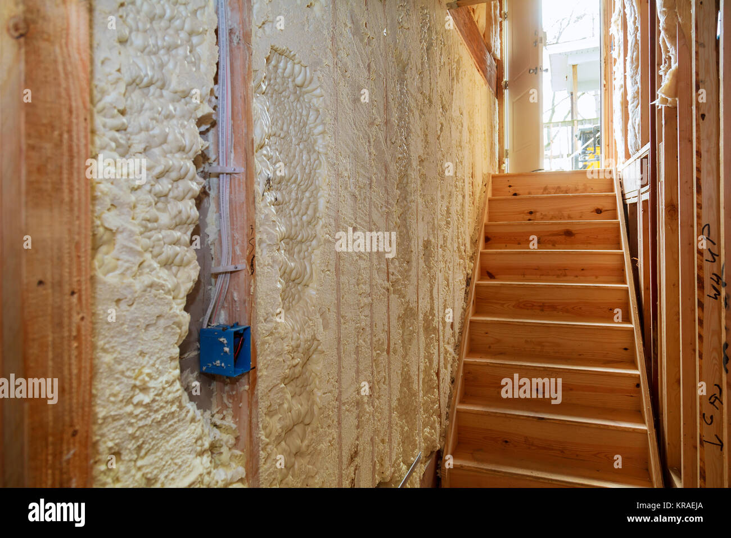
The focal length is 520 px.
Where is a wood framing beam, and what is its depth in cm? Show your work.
Position in the image: (687, 258)
Opposite edges: (680, 27), (691, 484)
Size in pixels = √((691 − 680)² + (484 − 27)²) = 457 px
True size ≈ 171.5 cm
Depth = focal length × true size / size in pixels = 520 × 171.5 / 457 = 195.1 cm
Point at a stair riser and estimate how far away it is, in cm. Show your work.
Position in the image: (555, 444)
Opposite edges: (459, 430), (646, 457)
Size in pixels = √((646 − 459)² + (457 − 430)²) = 189 px
True size ≈ 88.2 cm
Depth = focal length × true size / size in pixels = 520 × 88.2 / 189 = 242.7 cm
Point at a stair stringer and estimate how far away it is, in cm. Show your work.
Position in the image: (640, 346)
Opposite edges: (613, 168), (657, 487)
Size in pixels = √((657 − 613)² + (487 − 168)²) = 322 px
True size ≈ 152.7 cm
Depth = focal length × true size / size in pixels = 520 × 152.7 / 322 = 246.6 cm
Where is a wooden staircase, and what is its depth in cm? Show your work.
Position in the image: (551, 343)
Opposite edges: (551, 486), (553, 172)
Size in pixels = √((553 − 551)² + (486 − 172)²) = 314 px
True size ≈ 167.1 cm
Depth = focal length × true size / size in pixels = 520 × 167.1 / 314 = 276.7 cm
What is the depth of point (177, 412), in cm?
103.9
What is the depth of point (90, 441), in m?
0.92
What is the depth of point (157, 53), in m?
1.00
